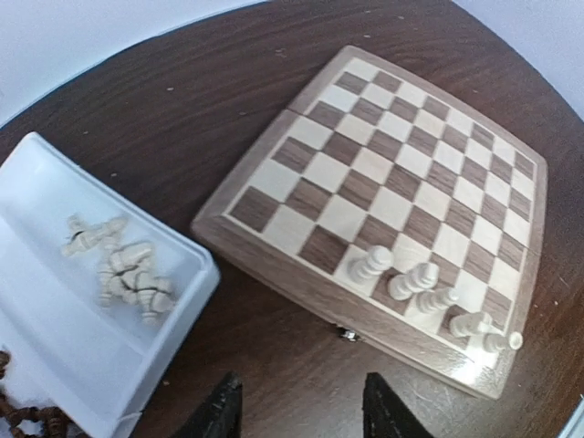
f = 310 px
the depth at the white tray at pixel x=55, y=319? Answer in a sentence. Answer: The depth is 0.205 m.
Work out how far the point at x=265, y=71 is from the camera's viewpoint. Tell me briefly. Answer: Looks like 0.331 m.
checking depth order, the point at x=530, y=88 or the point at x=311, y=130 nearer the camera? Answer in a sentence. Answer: I'd say the point at x=311, y=130.
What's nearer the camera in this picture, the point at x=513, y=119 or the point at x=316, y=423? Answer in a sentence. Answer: The point at x=316, y=423 is closer.
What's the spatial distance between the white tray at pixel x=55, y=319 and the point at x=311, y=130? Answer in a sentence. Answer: They're about 0.291 m apart.
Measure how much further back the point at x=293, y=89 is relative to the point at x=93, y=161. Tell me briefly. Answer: Around 0.050 m, I think.
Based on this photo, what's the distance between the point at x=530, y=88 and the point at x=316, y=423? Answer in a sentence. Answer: My estimate is 0.575 m.
